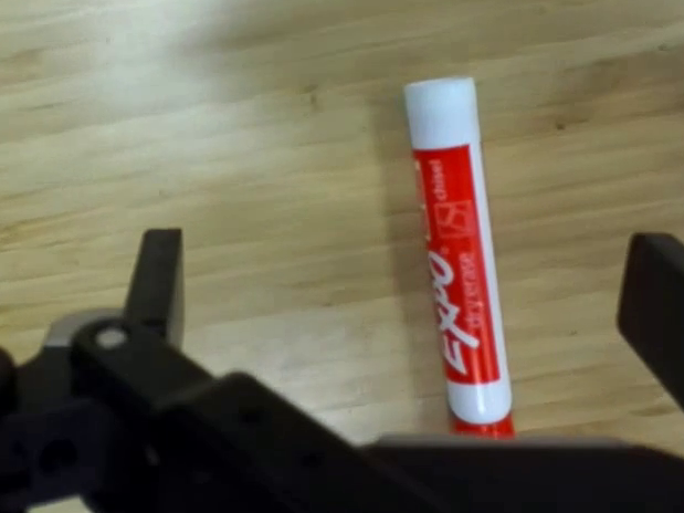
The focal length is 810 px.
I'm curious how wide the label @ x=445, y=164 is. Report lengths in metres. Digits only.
0.014

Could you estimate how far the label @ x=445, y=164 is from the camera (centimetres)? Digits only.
20.4

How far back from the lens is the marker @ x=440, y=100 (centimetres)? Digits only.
20.2

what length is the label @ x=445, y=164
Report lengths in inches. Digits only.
2.5

